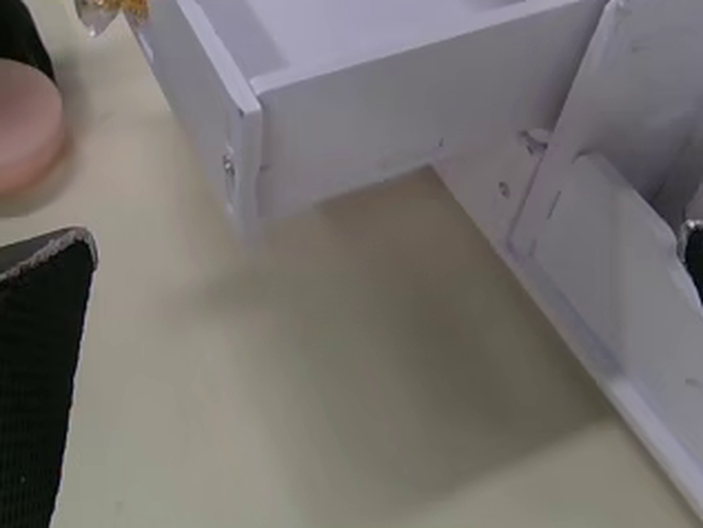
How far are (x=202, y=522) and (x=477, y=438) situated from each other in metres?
0.082

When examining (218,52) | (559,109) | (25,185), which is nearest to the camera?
(218,52)

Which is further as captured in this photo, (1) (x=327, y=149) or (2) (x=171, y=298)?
(2) (x=171, y=298)

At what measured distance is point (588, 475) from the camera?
0.258 metres

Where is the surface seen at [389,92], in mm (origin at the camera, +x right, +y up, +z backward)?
(9, 40, -200)

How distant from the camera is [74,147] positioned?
0.310 metres

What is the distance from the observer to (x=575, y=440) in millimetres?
264

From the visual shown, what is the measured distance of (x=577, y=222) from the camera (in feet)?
0.809

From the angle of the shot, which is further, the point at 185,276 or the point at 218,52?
the point at 185,276

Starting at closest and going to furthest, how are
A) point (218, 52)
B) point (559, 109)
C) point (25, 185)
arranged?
1. point (218, 52)
2. point (559, 109)
3. point (25, 185)

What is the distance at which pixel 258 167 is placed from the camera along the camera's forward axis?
0.195 meters

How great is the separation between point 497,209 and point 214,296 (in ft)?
0.307

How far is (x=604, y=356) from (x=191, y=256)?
0.433 ft

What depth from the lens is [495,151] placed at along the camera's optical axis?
0.865 feet

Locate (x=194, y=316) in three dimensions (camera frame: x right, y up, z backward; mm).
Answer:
(-50, -16, -275)

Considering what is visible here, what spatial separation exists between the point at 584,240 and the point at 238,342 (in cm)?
10.7

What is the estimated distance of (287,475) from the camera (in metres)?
0.248

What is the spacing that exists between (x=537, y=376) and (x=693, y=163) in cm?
7.9

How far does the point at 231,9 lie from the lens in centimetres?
25.3

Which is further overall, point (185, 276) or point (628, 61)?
point (185, 276)

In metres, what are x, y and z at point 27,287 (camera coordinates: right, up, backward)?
(-0.027, -0.002, -0.073)

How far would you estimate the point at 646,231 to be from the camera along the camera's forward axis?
0.736ft

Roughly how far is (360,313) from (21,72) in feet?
0.509
